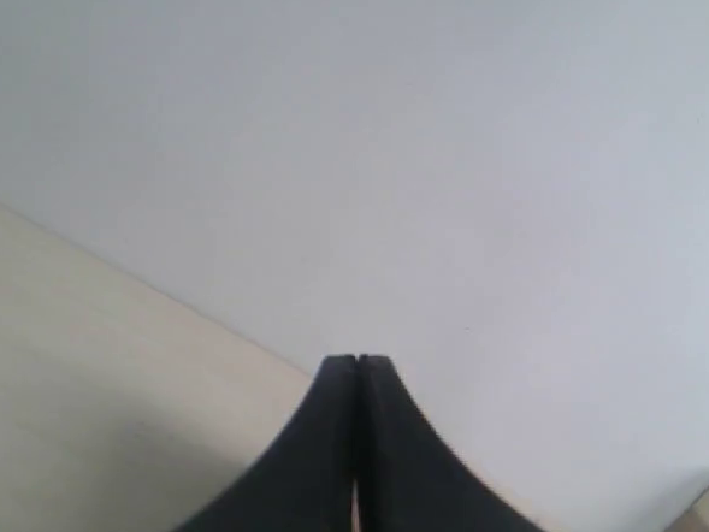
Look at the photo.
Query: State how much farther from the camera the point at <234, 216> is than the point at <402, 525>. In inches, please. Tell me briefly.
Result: That's about 16.4in.
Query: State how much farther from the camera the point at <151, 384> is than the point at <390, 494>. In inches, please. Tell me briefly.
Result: That's about 13.0in.
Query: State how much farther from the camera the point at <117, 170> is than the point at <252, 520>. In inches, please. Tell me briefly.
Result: That's about 15.5in.
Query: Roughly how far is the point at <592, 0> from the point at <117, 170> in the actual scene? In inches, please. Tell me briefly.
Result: Approximately 15.2in.
